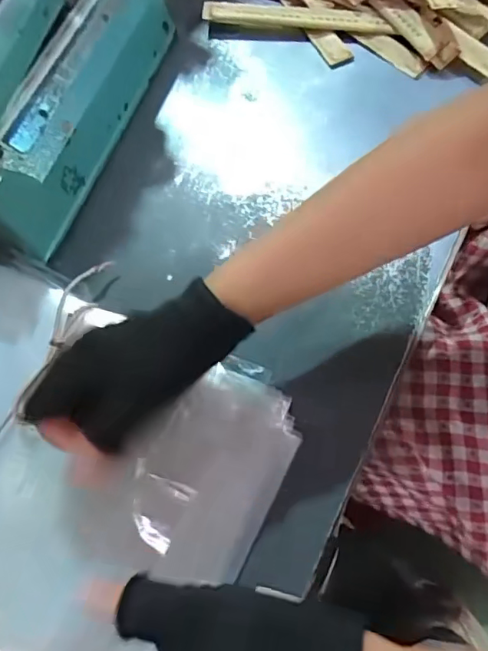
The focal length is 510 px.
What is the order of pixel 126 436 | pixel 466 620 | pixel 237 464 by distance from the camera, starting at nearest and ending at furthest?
1. pixel 126 436
2. pixel 237 464
3. pixel 466 620

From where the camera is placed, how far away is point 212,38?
0.537 metres

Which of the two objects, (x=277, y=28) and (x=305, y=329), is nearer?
(x=305, y=329)

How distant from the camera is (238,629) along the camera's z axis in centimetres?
25.2

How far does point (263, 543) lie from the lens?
0.364 meters

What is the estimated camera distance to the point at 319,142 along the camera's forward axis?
0.482 meters

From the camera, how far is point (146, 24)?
1.604 ft

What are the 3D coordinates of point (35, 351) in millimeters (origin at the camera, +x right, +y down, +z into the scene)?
(-153, 16, 407)

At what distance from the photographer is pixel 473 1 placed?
0.497 metres

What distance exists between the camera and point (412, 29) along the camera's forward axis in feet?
1.633

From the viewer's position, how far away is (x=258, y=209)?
0.458 meters

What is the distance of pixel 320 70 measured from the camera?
1.675 feet

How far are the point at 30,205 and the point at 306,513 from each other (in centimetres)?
31.9

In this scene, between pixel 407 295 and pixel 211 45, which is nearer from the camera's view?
pixel 407 295

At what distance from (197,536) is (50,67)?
0.383m

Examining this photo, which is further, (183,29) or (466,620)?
(466,620)

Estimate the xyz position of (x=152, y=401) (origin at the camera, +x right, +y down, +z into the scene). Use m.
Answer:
(-0.052, 0.043, 0.318)

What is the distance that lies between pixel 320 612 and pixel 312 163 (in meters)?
0.362

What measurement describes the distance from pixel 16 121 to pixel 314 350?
0.973 ft

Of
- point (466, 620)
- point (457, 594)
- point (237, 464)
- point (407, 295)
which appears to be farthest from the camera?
point (457, 594)

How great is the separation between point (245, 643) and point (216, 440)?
0.482ft

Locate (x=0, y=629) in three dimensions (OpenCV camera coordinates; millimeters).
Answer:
(-142, 178, 345)

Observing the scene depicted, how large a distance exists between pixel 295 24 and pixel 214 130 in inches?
6.34
